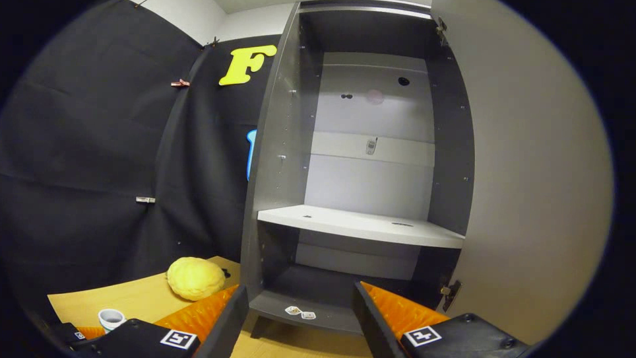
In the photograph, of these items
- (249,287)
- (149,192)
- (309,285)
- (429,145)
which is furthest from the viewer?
(149,192)

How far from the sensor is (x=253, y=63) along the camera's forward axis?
2.609 feet

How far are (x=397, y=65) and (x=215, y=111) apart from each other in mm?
729

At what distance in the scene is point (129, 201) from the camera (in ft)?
1.972

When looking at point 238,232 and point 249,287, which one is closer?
point 249,287

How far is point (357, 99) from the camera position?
56.4cm

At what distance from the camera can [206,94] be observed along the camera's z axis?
79.7 cm

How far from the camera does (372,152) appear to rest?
1.763 feet

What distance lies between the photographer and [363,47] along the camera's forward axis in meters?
0.548

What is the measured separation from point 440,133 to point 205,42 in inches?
51.50

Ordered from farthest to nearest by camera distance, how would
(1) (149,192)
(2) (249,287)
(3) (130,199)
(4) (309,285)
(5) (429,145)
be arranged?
(1) (149,192) → (3) (130,199) → (5) (429,145) → (4) (309,285) → (2) (249,287)

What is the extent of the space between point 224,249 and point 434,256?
27.06 inches

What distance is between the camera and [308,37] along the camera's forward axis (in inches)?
17.53

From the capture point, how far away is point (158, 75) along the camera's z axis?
2.157 feet

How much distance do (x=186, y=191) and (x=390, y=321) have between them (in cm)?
86.9

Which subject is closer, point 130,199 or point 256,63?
point 130,199

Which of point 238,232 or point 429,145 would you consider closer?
point 429,145

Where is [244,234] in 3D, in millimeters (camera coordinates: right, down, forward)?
(-112, 95, 296)

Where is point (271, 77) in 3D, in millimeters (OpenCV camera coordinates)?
(-75, -199, 318)

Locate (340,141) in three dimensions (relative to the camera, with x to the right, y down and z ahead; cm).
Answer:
(6.2, -11.4, 55.6)

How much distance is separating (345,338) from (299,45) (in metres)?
0.751

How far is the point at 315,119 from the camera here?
57.5 centimetres

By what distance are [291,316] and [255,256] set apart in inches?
5.51
